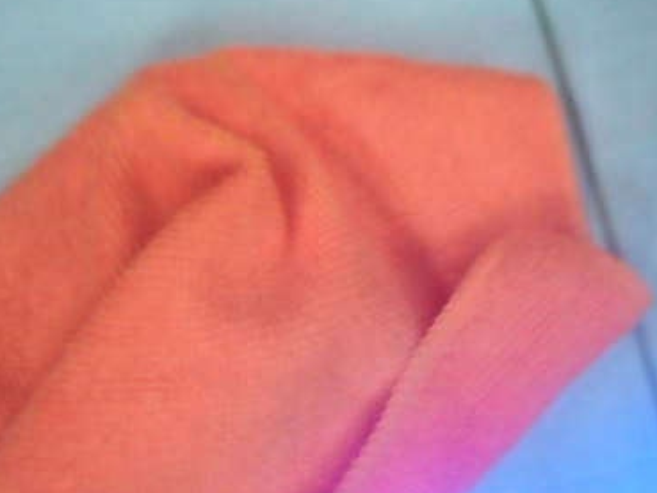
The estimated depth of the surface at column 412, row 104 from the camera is 206 mm.
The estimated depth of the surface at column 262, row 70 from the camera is 202 mm.
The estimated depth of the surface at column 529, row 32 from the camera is 223 mm.
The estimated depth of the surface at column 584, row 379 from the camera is 232 mm.
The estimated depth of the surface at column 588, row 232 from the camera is 225 mm.
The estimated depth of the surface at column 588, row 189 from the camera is 228 mm.
